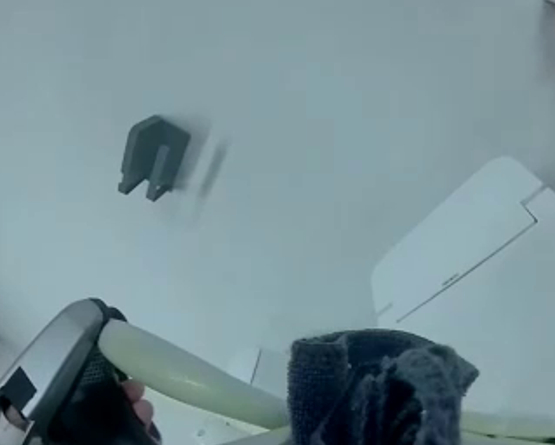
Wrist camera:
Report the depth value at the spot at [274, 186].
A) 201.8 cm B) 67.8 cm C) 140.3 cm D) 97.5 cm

B) 67.8 cm

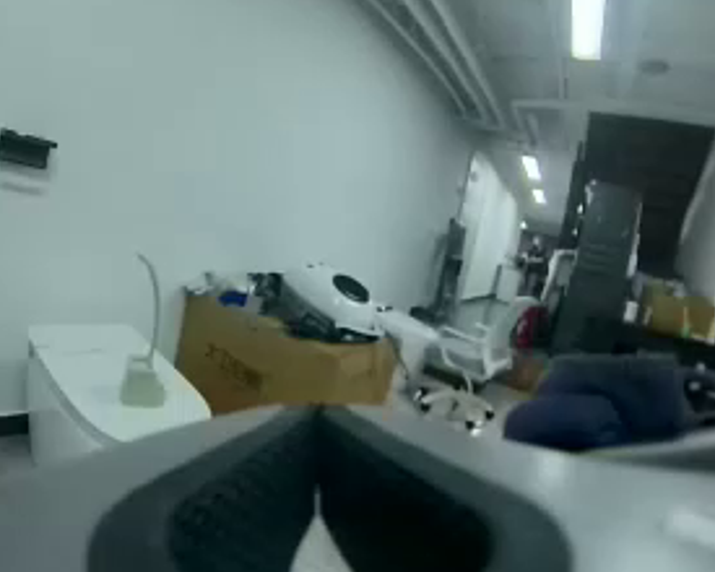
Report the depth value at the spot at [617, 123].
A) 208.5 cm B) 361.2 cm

B) 361.2 cm

